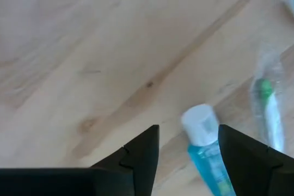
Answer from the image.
gripper to the blue tube at pixel (x=205, y=149): go left or go right?
right
Up or down in my own frame, to aim at the blue tube at pixel (x=205, y=149)?
down
